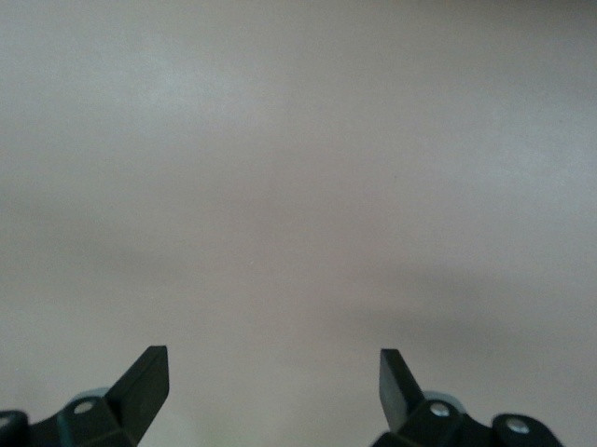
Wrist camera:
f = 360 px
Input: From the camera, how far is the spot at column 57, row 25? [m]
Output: The spot at column 57, row 25 sits about 0.500 meters away.
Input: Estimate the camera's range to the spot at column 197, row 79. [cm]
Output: 50.3 centimeters from the camera.
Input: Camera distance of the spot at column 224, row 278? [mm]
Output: Its depth is about 552 millimeters.
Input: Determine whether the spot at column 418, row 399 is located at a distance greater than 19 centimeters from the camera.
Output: no
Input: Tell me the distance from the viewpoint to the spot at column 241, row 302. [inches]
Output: Roughly 21.9 inches from the viewpoint.
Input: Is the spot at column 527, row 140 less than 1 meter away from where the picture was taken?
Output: yes
